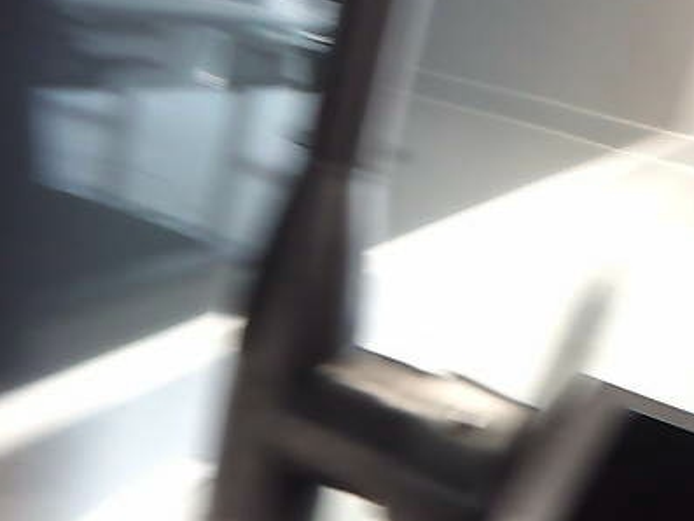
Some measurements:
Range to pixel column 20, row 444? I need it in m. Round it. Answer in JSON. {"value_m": 0.24}
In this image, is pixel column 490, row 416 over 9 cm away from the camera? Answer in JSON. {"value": true}
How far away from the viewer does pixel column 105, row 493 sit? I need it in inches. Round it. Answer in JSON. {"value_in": 11}
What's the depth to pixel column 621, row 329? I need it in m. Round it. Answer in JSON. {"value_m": 0.53}
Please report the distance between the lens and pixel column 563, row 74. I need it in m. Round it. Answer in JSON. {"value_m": 1.20}
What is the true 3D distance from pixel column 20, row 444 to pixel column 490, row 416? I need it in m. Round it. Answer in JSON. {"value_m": 0.14}
